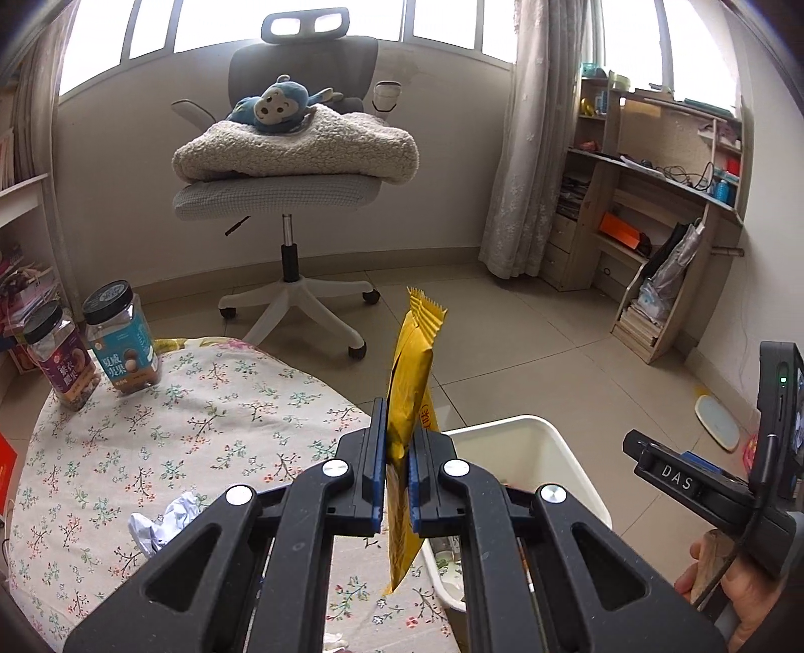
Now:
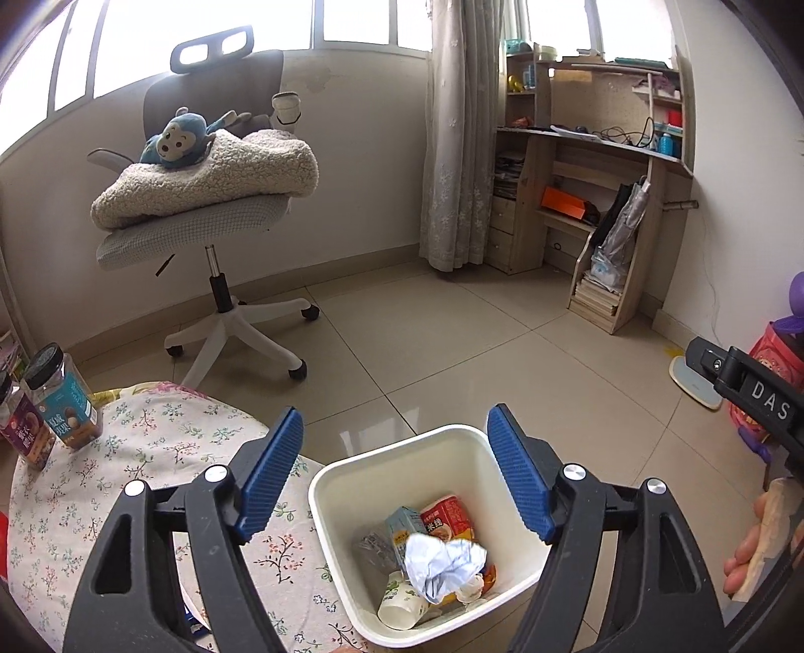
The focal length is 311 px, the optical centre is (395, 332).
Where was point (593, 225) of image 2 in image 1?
[645, 257]
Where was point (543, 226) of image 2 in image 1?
[597, 249]
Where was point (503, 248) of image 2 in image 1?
[558, 265]
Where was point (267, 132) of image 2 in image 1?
[363, 115]
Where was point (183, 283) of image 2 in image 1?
[243, 247]
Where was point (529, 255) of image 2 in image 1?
[581, 276]
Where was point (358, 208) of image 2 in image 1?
[427, 204]
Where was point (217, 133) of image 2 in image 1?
[318, 107]
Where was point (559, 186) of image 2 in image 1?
[617, 213]
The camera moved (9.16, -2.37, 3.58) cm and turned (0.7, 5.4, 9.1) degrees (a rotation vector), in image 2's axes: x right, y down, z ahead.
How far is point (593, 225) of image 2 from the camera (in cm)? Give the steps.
In image 1: (645, 257)
Lens distortion: too large to triangulate
Depth by eye ≈ 112.5 cm
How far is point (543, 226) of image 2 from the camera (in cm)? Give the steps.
In image 1: (597, 249)
Lens distortion: too large to triangulate
Depth by eye ≈ 140.6 cm
